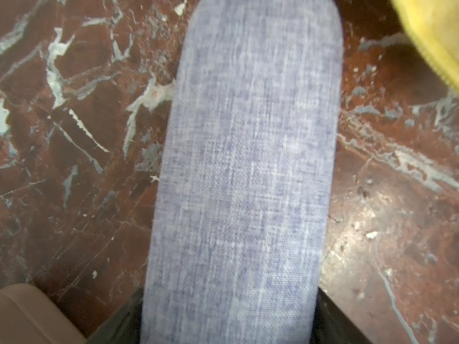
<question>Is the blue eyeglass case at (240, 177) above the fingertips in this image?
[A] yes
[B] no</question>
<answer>A</answer>
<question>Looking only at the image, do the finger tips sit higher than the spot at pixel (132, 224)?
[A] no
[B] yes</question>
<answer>A</answer>
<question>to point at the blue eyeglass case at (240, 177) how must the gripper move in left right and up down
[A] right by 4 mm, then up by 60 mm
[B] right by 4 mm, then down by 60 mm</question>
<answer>A</answer>
